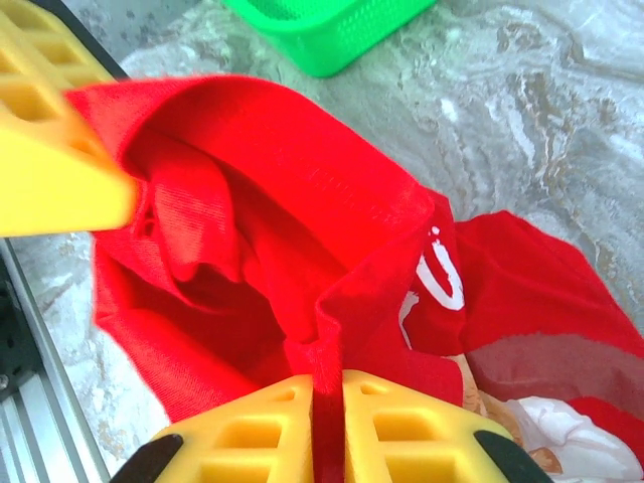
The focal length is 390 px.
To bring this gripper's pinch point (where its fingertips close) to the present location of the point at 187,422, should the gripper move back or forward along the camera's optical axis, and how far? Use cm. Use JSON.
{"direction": "back", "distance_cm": 2.4}

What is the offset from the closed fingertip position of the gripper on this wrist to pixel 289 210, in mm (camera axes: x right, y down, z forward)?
(-11, -44, 17)

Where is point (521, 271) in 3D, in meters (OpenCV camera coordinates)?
(0.144, 0.021, 0.284)

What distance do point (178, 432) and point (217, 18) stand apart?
0.62 metres

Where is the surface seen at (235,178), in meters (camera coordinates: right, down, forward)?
(-0.023, -0.017, 0.103)

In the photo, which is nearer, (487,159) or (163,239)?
(163,239)

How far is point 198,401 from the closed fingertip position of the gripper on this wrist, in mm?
39

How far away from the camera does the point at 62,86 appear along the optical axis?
96 mm

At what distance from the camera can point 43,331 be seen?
0.40m

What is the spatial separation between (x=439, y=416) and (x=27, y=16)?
13.8cm

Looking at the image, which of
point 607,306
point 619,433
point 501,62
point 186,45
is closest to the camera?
point 619,433

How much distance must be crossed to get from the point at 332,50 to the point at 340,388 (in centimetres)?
40.2

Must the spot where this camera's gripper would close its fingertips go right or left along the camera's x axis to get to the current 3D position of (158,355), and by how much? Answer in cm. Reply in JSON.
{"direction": "left", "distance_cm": 4.9}

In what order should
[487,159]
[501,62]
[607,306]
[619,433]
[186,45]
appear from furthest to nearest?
[186,45] → [501,62] → [487,159] → [607,306] → [619,433]

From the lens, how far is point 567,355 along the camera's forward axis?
0.25 meters

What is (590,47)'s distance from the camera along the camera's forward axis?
38.7cm

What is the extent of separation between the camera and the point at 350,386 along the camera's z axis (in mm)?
81

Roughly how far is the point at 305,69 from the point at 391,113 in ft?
0.38

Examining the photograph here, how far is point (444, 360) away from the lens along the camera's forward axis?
246 mm

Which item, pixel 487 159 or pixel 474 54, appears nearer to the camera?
pixel 487 159

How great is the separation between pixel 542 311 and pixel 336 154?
230 millimetres

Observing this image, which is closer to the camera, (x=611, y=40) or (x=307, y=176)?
(x=307, y=176)

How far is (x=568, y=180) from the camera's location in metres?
0.33

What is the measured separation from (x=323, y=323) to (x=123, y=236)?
6.0cm

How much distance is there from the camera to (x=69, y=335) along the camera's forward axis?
1.268ft

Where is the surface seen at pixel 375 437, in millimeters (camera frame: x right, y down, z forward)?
(8, 32, 63)

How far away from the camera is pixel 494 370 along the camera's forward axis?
26.8 cm
